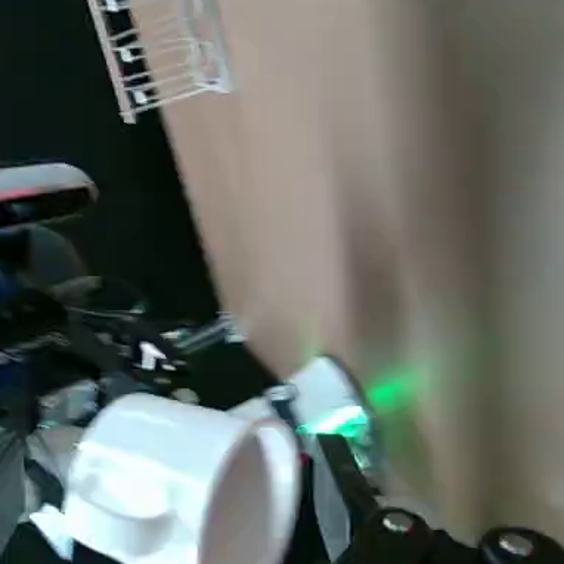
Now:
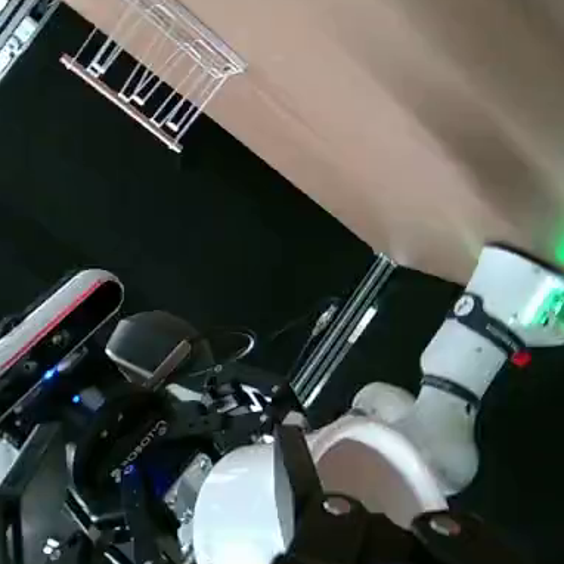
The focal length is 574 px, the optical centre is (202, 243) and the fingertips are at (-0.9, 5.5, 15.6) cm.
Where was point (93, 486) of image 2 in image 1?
out of view
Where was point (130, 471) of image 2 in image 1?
[19, 361]
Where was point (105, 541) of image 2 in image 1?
out of view
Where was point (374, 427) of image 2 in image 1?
[278, 434]
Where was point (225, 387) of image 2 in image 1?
[126, 336]
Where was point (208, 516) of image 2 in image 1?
[112, 442]
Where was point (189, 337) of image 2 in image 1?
[99, 275]
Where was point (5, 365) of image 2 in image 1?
out of view
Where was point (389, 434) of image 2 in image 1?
[284, 445]
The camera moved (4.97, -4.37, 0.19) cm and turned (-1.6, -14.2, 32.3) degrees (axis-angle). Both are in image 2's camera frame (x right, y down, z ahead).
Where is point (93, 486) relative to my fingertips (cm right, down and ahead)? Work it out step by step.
Match in image 1: out of view, so can't triangulate
Estimated depth ~ 25.0 cm
Right of the camera = (x - centre x) * depth / focal length = (93 - 202) * 25.0 / 574 = -4.7 cm
Down from the camera = (y - centre y) * depth / focal length = (486 - 243) * 25.0 / 574 = 10.6 cm
Offset = (right, down, depth) - fingertips = (-4.7, 10.6, 25.0) - (-0.9, 5.5, 15.6) = (-3.8, 5.1, 9.4) cm
Between the fingers? no
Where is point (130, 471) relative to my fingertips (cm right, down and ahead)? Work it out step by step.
Match in image 1: (19, 361)
Lens distortion: small
Without the rotation = (19, 361) rotated by (1.6, 14.2, -32.3) degrees = (243, 380)
Parallax in x = 243 - 130 = 113 px
Pixels from centre = 243 - 202 = 41 px
Depth = (focal length * move right - pixels from centre * move ahead) / parallax = (574 * 4.97 - 41 * 0.19) / 113 = (2852.78 - 7.79) / 113 = 2844.99 / 113 = 25.2 cm
Right of the camera = (x - centre x) * depth / focal length = (130 - 202) * 25.2 / 574 = -3.2 cm
Down from the camera = (y - centre y) * depth / focal length = (471 - 243) * 25.2 / 574 = 10.0 cm
Offset = (right, down, depth) - fingertips = (-3.2, 10.0, 25.2) - (-0.9, 5.5, 15.6) = (-2.3, 4.5, 9.6) cm
Between the fingers? no
